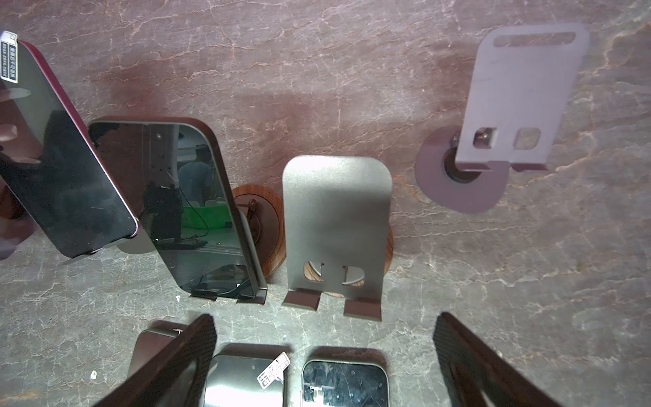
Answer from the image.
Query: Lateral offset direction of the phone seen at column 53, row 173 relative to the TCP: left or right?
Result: left
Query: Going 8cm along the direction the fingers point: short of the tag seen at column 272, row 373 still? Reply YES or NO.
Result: NO.
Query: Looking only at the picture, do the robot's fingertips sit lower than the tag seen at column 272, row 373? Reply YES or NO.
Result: NO.
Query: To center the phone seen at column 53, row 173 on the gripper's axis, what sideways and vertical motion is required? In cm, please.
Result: left: 20.5 / up: 2.4
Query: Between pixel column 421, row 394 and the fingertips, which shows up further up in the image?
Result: The fingertips.
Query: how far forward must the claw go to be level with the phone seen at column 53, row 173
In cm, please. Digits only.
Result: 10.6
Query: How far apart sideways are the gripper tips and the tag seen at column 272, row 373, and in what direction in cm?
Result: left: 4.0
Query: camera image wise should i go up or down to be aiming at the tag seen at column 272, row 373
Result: down
